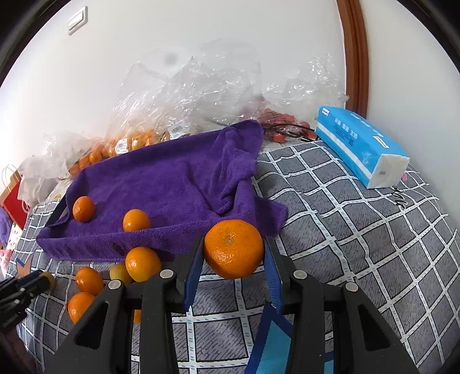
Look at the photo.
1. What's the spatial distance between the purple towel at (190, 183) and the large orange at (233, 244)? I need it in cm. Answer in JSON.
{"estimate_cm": 14.9}
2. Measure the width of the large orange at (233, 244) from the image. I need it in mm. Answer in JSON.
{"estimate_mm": 37}
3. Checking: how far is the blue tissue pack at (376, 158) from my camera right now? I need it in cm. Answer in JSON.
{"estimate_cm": 15.3}
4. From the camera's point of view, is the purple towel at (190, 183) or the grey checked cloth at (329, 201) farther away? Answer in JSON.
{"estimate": "purple towel"}
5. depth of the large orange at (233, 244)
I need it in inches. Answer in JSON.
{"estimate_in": 4.0}
